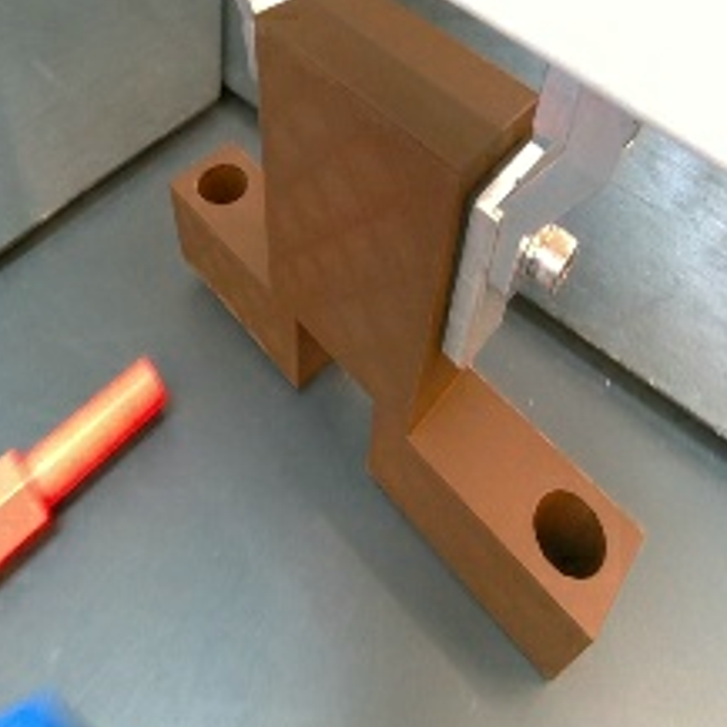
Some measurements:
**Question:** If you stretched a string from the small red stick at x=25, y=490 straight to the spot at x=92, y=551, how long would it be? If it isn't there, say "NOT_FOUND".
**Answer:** About 0.025 metres

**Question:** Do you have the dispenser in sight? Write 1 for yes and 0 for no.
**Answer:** 0

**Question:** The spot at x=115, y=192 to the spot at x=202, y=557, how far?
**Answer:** About 0.155 metres

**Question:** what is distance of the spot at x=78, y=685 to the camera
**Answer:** About 0.146 metres

